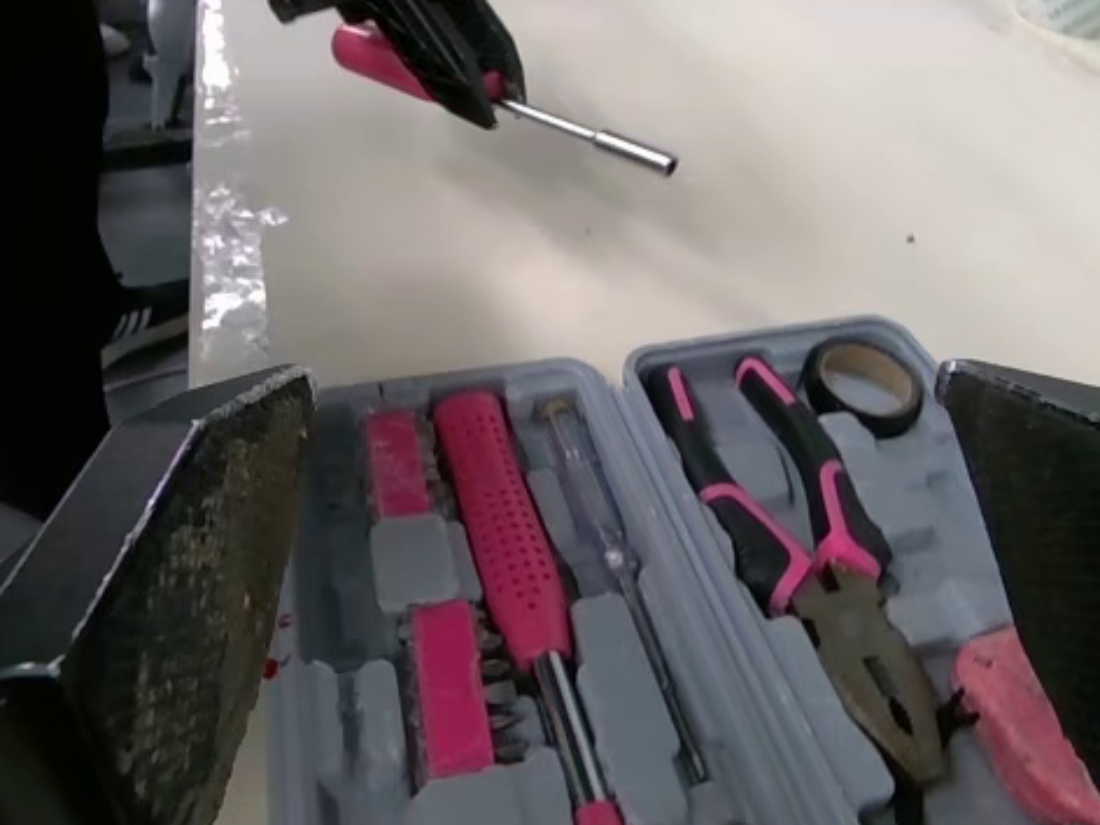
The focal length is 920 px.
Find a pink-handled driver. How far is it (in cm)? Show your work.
Pixel: (495, 525)
Endpoints: (501, 636), (568, 616)
Span in the image = √((568 - 501)² + (636 - 616)²) = 70 px
Physical span ≈ 1.9 cm
Distance from the camera = focal length · physical span / span in the image = 920 · 1.9 / 70 = 25.0 cm
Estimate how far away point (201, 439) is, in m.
0.071
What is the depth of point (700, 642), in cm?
24.4
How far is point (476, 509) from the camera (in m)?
0.276
